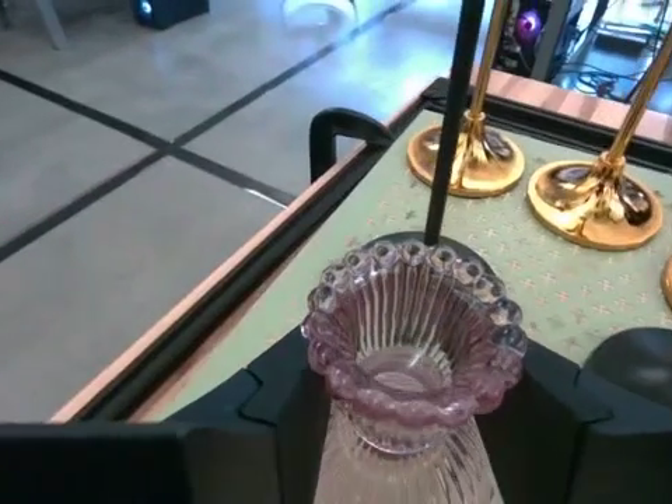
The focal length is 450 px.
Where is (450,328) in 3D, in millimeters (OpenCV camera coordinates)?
(24, 16, 94)

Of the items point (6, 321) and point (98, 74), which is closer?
point (6, 321)

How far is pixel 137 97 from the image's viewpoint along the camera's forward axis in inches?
87.65

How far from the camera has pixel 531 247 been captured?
21.7cm

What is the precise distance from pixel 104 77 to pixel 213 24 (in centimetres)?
81.3

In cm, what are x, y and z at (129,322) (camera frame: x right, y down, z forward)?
(-58.0, 20.0, 130.2)

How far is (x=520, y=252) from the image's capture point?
0.708ft

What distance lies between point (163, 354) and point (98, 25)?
3.278m

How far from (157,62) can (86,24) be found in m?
0.815

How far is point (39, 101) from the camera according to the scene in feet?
7.240

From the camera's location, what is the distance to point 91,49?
2.641 meters

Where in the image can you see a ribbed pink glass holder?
(405, 336)

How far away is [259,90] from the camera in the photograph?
2248 mm

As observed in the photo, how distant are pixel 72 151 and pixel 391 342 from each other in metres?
2.143

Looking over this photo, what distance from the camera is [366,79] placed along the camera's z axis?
2.319 meters

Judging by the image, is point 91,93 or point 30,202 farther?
point 91,93

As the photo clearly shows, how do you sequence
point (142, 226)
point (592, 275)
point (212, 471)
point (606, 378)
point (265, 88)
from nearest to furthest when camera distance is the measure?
point (212, 471)
point (606, 378)
point (592, 275)
point (142, 226)
point (265, 88)

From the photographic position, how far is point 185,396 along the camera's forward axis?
16.8cm
